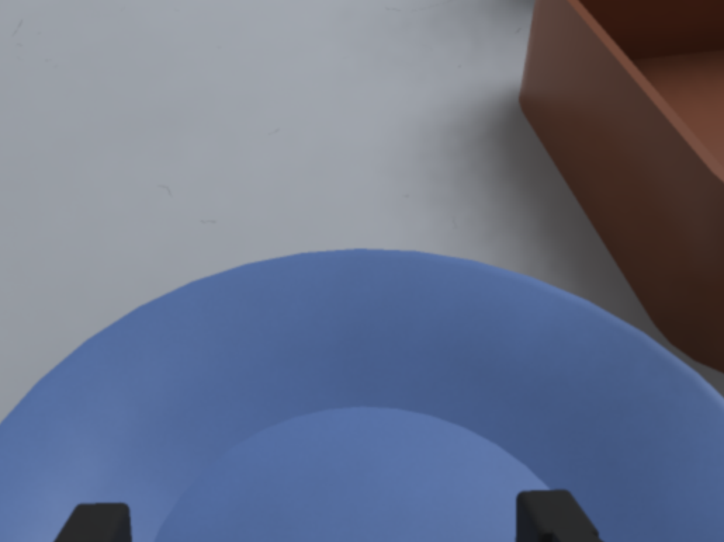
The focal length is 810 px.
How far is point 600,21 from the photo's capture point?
284mm

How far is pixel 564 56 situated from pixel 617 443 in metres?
0.121

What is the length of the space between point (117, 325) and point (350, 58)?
0.165 metres

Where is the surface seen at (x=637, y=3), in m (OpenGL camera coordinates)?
(0.094, 0.091, -0.282)

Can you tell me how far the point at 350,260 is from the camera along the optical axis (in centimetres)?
19.5

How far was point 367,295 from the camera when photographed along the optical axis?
19.3cm

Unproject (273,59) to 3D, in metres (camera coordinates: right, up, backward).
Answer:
(-0.034, 0.080, -0.304)

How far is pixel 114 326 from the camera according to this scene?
0.178m

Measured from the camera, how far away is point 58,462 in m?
0.159

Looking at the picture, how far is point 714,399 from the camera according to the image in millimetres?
166

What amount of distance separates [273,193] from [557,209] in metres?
0.085

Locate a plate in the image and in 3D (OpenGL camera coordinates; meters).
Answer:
(373, 468), at (0.002, -0.042, -0.173)

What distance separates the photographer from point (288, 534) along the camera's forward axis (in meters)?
0.162

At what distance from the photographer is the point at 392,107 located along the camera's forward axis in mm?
281
